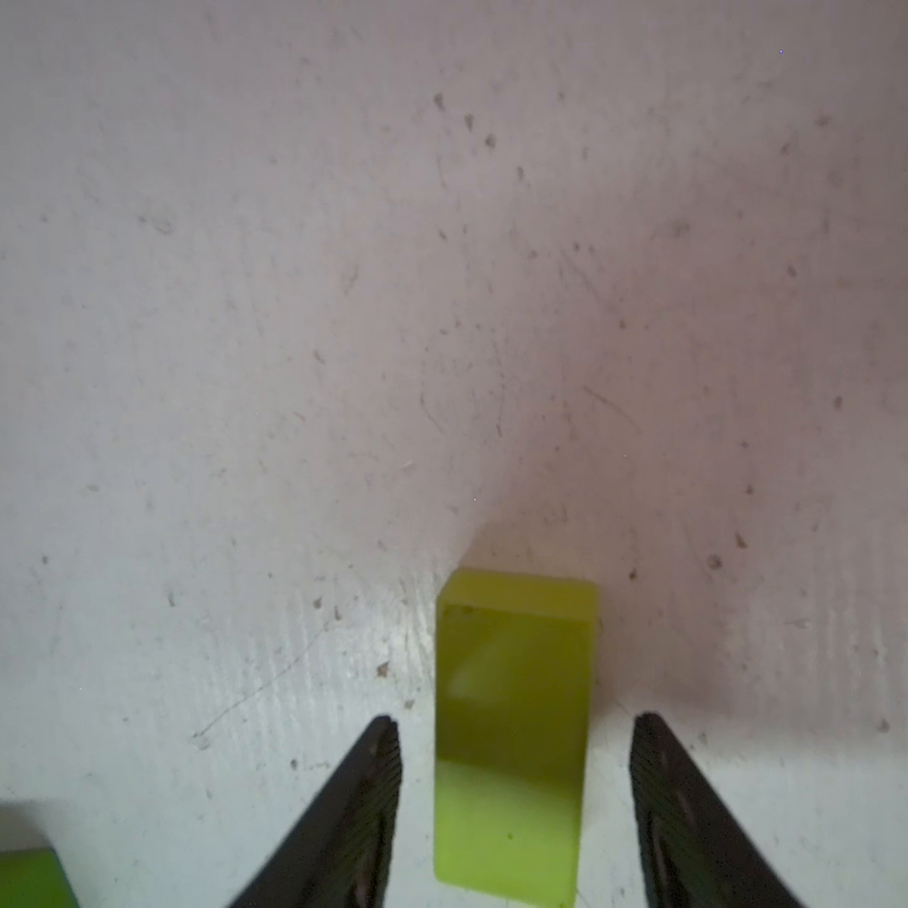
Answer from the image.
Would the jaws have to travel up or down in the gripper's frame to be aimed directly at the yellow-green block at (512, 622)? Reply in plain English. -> For pointing at the yellow-green block at (512, 622), the required vertical shift in the gripper's own frame is up.
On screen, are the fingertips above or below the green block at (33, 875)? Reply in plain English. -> In the picture, the fingertips are above the green block at (33, 875).
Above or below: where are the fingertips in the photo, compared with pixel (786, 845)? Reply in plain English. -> In the photo, the fingertips are above pixel (786, 845).
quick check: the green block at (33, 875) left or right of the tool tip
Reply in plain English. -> The lateral correction needed for the green block at (33, 875) is to the left.
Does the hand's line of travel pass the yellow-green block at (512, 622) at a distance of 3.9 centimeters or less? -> yes
